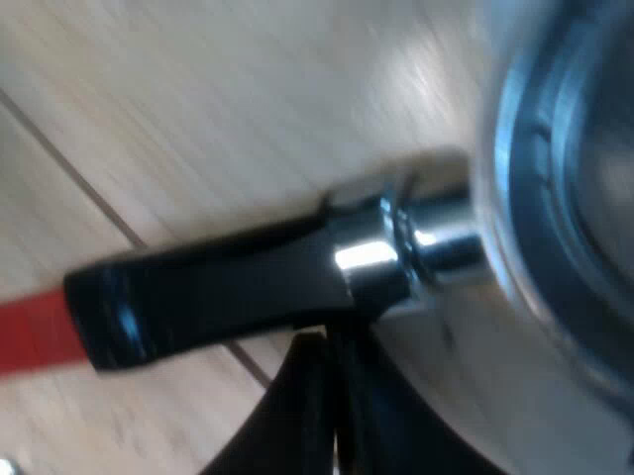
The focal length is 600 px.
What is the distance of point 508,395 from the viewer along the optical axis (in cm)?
11.7

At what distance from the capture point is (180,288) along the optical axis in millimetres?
119

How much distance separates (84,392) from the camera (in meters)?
0.19

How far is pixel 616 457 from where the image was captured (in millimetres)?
110

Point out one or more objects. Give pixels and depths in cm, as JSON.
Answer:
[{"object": "basket", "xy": [565, 197], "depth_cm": 9.8}, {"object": "dark handle", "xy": [219, 287], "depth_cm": 11.6}]

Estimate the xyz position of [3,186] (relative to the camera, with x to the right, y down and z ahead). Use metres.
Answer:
(-0.093, -0.018, 0.176)

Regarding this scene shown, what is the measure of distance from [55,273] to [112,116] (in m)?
0.06

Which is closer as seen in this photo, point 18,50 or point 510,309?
point 510,309

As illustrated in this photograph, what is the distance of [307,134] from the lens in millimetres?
121

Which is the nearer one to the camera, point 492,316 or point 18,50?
point 492,316

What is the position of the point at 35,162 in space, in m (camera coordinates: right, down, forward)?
(-0.079, -0.023, 0.165)

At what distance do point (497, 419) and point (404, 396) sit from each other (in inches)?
1.64

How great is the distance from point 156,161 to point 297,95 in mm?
43

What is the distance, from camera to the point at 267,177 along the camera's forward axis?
0.13 meters

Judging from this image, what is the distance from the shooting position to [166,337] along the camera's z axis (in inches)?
4.85

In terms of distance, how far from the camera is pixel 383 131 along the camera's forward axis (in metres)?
0.11
